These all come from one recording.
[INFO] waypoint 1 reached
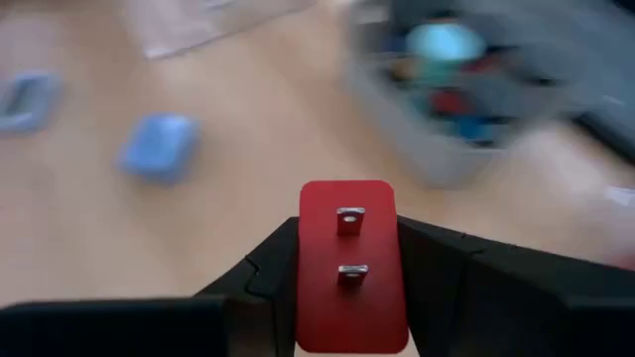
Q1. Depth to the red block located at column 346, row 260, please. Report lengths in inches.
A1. 3.4 in.

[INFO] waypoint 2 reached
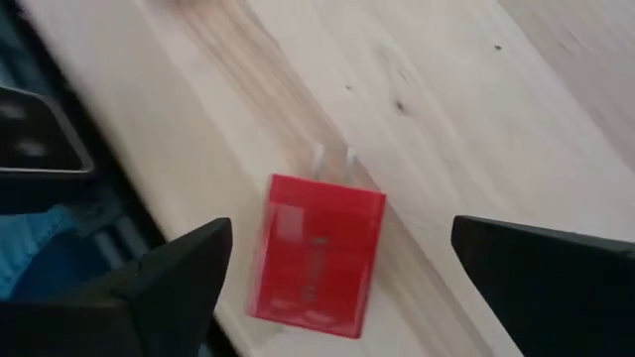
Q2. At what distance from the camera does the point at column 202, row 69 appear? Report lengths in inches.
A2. 6.3 in.

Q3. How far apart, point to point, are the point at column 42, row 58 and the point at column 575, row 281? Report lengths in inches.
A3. 9.2 in.

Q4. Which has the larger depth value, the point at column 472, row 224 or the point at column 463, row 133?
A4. The point at column 463, row 133.

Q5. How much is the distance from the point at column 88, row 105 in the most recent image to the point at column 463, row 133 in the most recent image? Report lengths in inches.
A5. 7.3 in.

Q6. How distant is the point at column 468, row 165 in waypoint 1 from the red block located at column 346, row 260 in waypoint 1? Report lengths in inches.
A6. 9.0 in.

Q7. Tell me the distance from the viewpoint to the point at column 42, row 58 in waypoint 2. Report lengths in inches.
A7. 6.5 in.

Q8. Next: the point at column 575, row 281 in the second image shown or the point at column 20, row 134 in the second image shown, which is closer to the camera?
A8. The point at column 575, row 281 in the second image shown.

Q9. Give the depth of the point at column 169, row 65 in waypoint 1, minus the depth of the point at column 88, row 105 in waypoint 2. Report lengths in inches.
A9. 7.8 in.

